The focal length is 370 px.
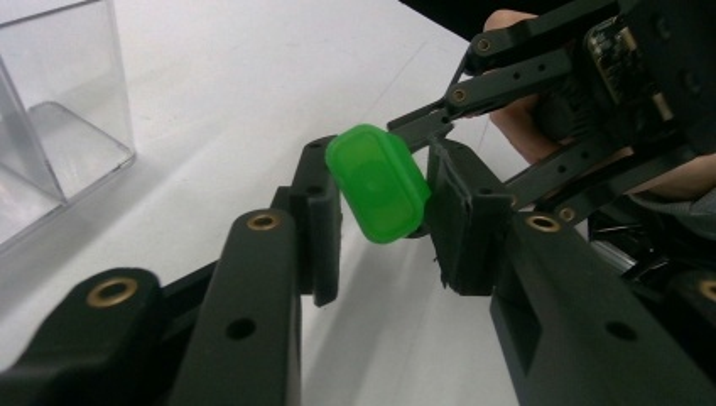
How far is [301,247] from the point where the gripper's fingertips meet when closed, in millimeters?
32

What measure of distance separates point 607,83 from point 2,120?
0.696 feet

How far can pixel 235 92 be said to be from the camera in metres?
0.25

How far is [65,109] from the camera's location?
5.44 inches

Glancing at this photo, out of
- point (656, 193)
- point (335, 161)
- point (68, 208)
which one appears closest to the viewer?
point (335, 161)

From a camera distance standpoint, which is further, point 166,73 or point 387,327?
point 166,73

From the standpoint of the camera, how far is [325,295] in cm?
9.1

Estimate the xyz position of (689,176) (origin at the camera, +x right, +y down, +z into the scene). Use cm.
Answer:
(18.4, -1.5, 20.1)

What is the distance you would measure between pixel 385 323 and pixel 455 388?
45 mm

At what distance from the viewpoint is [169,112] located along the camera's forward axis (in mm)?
216

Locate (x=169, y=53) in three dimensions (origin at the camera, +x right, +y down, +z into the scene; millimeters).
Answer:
(-127, -101, 245)

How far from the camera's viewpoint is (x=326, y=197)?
0.08 meters

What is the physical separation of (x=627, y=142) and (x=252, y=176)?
0.18 metres

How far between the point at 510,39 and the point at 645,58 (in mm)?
47

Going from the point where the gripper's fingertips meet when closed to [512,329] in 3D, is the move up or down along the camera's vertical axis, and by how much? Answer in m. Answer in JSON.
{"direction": "down", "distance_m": 0.031}

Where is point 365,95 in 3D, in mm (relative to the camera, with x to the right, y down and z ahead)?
(6, -87, 295)

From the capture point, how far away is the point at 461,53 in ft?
1.33

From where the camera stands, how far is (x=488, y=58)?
0.469 ft

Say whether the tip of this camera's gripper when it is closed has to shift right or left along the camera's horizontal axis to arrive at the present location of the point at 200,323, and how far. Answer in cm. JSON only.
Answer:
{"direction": "left", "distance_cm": 2.8}

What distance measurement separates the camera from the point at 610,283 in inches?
2.47

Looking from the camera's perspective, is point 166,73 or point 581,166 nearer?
point 581,166

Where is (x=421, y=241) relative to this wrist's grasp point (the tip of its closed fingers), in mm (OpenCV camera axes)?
(34, 28, 118)

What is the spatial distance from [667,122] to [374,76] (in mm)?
223

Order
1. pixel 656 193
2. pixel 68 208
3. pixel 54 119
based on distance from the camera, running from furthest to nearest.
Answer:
pixel 656 193 → pixel 68 208 → pixel 54 119

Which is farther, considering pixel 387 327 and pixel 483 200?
pixel 387 327

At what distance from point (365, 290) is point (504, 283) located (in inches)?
4.60

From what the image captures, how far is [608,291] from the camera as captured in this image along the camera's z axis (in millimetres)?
61
